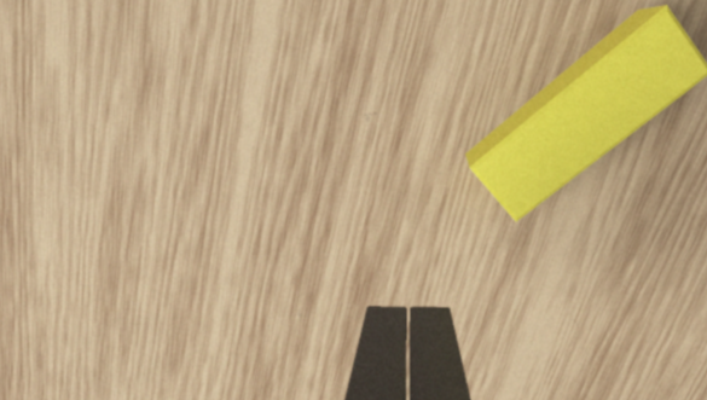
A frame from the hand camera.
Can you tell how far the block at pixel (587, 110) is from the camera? 14.6 centimeters
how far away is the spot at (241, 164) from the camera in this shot 18.9 centimeters
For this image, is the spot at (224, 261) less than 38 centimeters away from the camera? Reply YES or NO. YES
